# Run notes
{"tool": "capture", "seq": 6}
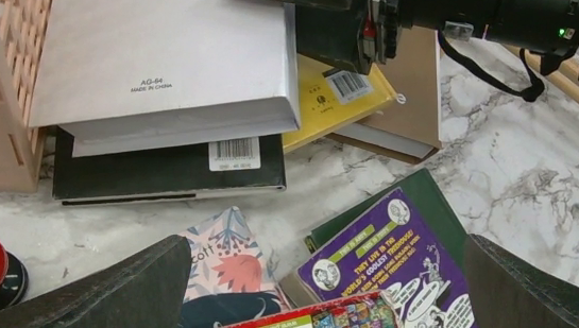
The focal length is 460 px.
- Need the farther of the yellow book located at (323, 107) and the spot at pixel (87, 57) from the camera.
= yellow book located at (323, 107)
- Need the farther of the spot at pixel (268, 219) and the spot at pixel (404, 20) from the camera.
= spot at pixel (268, 219)
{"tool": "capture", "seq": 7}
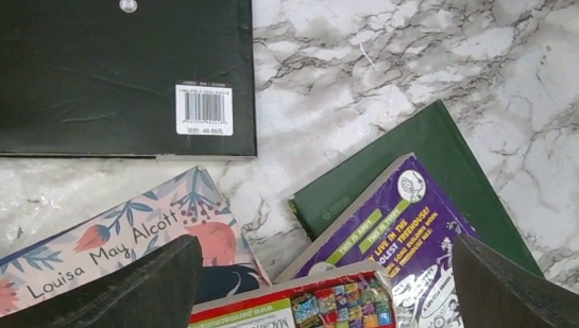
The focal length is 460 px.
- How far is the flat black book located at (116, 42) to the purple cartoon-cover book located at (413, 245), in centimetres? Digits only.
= 23.0
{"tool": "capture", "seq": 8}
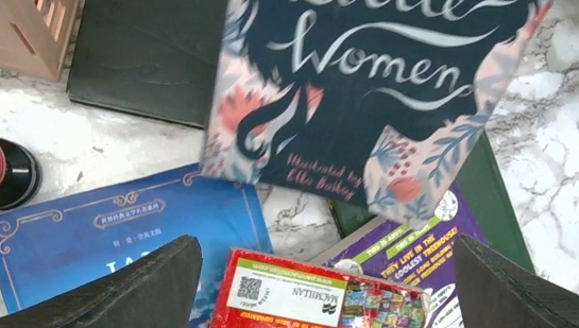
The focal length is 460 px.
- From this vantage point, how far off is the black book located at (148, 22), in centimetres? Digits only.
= 30.3
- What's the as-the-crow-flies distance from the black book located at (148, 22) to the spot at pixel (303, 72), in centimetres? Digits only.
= 13.8
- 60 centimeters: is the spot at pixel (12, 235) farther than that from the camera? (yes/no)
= no
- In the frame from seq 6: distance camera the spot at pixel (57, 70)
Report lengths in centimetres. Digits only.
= 30.6
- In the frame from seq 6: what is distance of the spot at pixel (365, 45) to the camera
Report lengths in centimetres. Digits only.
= 29.3
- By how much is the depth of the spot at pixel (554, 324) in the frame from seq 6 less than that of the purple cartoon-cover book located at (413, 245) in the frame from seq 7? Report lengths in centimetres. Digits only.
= 22.9
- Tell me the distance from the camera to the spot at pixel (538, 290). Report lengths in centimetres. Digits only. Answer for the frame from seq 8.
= 8.9
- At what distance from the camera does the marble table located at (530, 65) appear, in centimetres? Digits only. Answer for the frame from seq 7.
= 41.1
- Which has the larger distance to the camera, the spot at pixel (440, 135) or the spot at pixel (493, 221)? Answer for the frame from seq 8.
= spot at pixel (493, 221)
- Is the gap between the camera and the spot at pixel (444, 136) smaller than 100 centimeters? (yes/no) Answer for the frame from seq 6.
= yes
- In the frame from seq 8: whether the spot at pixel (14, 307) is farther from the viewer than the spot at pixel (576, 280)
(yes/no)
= no
